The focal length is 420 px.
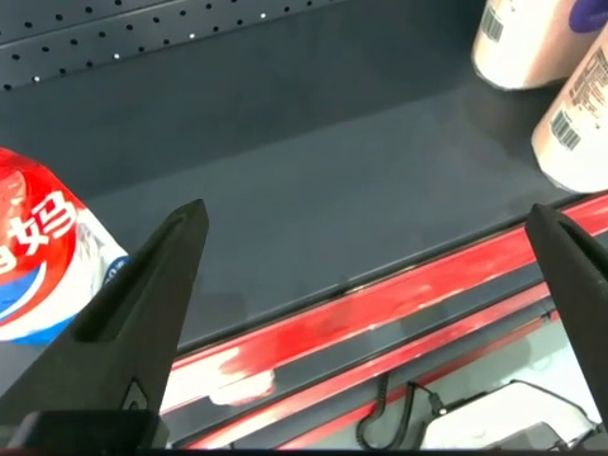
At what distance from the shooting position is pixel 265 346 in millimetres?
313

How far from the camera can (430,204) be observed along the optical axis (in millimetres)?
343

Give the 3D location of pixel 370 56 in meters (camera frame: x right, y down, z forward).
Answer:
(0.068, -0.175, 0.423)

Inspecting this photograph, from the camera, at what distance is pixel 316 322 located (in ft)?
1.030

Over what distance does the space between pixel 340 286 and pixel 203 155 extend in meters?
0.173

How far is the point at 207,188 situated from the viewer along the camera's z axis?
0.365 metres

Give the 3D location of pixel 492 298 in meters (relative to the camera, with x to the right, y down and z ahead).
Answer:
(0.343, 0.128, 0.731)

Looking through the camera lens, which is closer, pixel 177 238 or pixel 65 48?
pixel 177 238

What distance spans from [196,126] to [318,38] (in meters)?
0.160

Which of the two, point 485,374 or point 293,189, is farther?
point 485,374

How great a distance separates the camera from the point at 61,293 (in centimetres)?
27.7

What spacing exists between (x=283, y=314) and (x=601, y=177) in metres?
0.275

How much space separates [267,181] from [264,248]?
0.207 ft

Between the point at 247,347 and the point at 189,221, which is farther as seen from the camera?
the point at 247,347

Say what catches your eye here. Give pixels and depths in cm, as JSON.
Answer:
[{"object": "bag", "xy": [10, 253], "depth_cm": 23.4}]

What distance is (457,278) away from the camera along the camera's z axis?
0.329m

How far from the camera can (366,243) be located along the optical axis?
0.330 m

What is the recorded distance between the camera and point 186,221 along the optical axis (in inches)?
4.52
